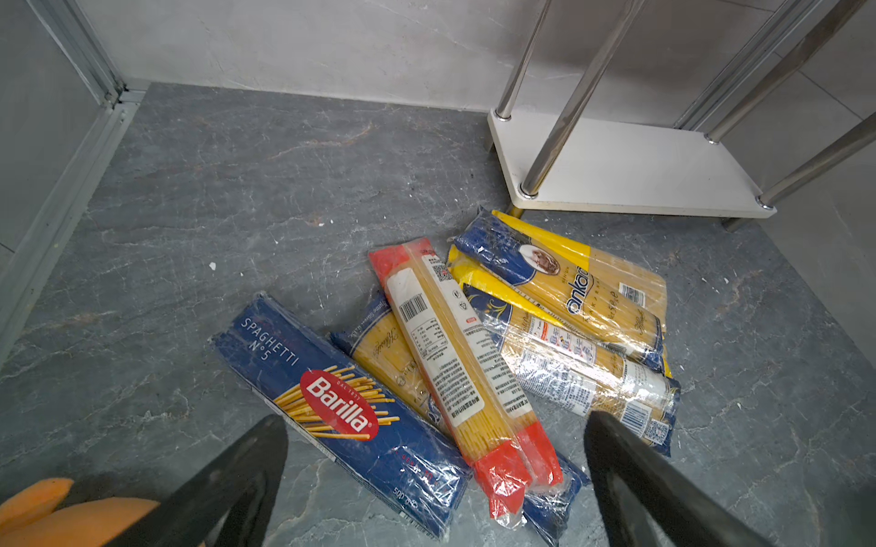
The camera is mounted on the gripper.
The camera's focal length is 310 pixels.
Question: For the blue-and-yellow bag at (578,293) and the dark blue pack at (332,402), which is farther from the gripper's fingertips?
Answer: The blue-and-yellow bag

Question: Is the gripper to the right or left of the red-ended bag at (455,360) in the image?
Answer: Left

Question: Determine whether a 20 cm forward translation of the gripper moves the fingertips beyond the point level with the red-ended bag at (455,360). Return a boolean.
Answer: True

